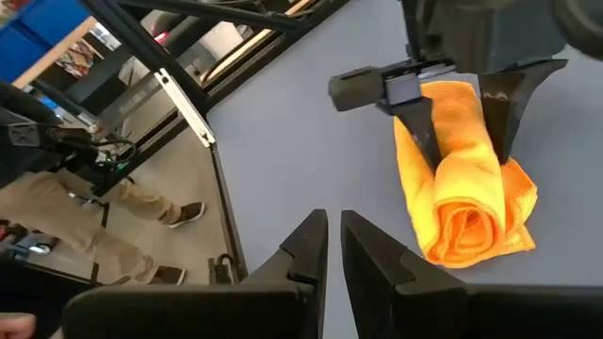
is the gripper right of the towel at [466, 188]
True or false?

False

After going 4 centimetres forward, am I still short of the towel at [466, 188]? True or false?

True

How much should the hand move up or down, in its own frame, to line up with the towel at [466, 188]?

Down: 2.8 centimetres

